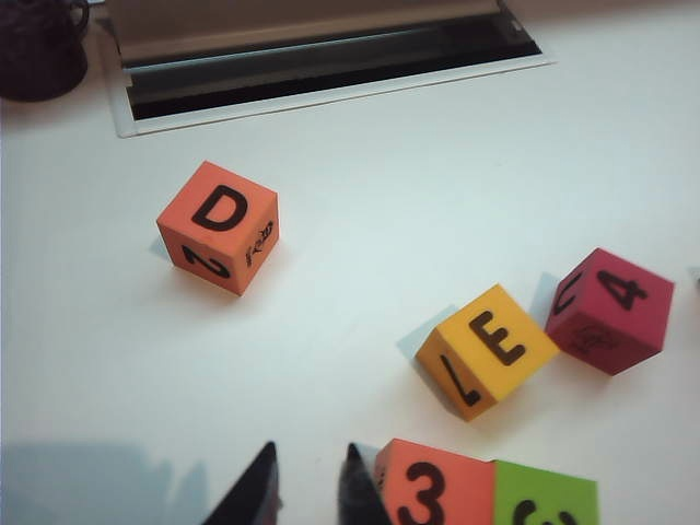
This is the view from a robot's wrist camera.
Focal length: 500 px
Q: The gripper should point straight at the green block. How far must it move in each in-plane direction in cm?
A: 8.9 centimeters to the right, 12.9 centimeters down
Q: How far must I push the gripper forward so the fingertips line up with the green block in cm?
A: 8.7 centimeters
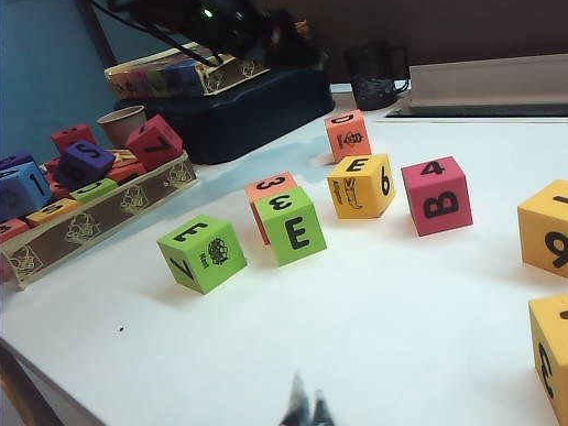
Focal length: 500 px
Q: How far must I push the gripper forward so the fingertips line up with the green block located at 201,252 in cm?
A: 29.9 centimeters
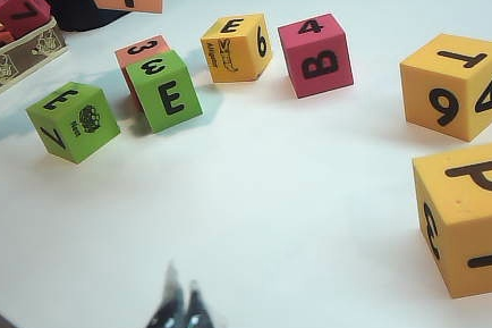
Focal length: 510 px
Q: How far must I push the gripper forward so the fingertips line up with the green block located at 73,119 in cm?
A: 30.4 centimeters
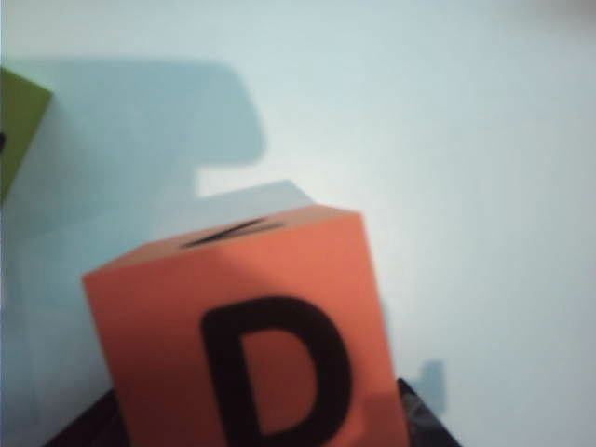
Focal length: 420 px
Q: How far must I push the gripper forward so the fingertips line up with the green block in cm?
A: 4.0 centimeters
